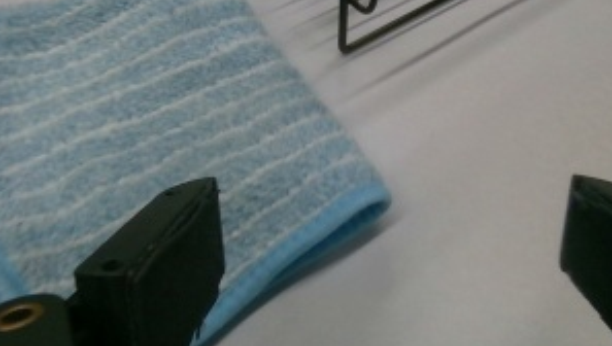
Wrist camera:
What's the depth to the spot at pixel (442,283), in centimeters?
About 17.2 centimeters from the camera.
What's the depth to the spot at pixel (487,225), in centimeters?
Roughly 18.4 centimeters.
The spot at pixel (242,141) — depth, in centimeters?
The depth is 18.2 centimeters.
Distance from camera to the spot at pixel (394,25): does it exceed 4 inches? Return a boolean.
True
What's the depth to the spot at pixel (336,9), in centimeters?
Close to 25.6 centimeters.
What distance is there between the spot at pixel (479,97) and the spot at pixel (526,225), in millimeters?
It's about 72 millimeters.
